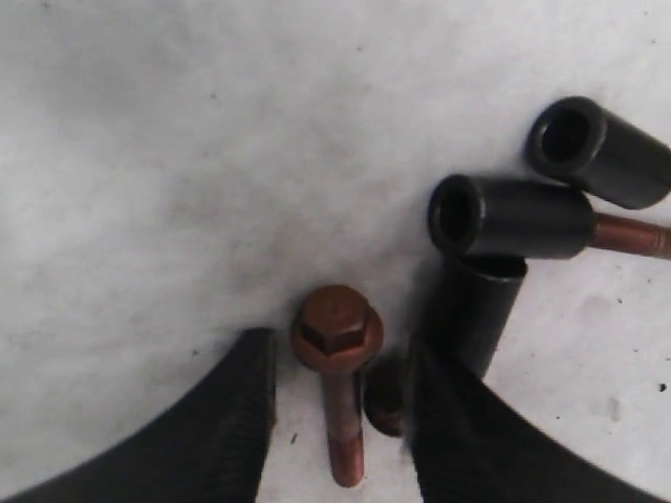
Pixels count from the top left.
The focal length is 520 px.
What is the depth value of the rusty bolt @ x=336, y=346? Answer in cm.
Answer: 10.6 cm
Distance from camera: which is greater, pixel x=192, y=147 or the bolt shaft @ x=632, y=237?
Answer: The bolt shaft @ x=632, y=237
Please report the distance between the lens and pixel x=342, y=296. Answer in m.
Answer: 0.110 m
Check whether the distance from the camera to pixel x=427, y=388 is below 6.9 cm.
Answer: No
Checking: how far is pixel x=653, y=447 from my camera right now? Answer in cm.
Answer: 25.9 cm
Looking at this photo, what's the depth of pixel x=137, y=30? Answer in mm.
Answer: 78 mm
